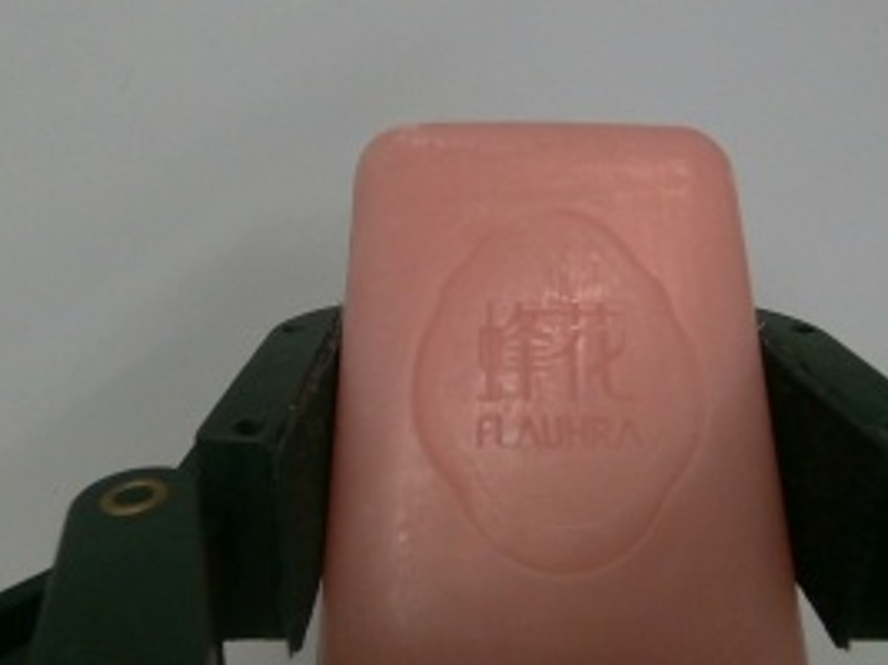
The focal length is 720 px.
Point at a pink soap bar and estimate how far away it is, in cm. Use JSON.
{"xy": [557, 556], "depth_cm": 7.4}
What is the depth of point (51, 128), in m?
0.186
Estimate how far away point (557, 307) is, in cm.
8.3
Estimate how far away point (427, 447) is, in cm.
7.8
